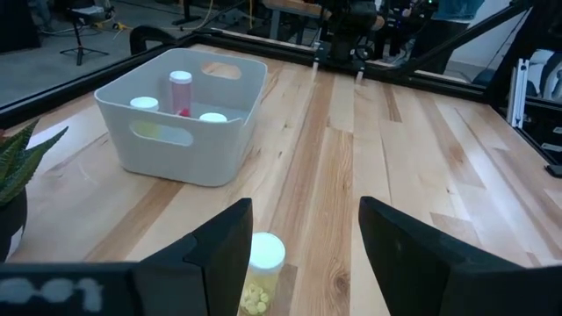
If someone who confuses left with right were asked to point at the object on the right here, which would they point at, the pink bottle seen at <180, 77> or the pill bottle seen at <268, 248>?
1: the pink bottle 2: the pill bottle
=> 1
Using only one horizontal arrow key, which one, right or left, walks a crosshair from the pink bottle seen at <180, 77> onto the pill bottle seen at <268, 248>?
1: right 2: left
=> 1
